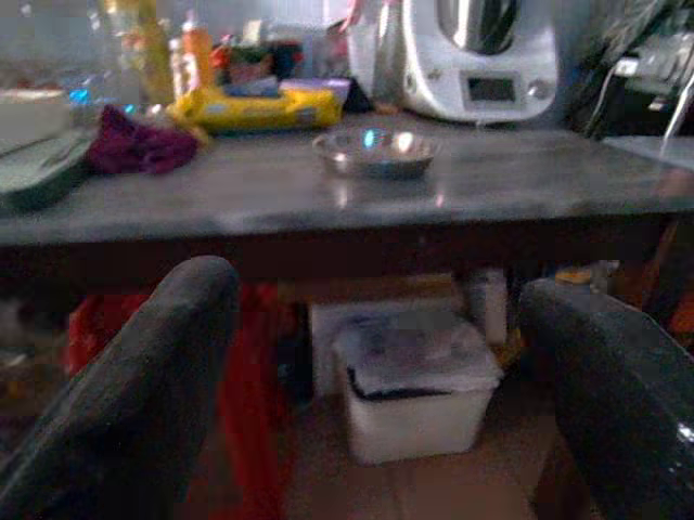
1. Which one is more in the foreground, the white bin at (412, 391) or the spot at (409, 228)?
the spot at (409, 228)
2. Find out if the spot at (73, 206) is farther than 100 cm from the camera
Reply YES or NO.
NO
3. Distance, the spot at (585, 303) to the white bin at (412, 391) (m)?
0.822 m
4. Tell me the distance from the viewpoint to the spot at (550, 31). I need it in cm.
82.5 cm
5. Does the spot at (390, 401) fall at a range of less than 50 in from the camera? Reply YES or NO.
YES
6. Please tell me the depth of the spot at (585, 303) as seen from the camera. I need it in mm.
82 mm
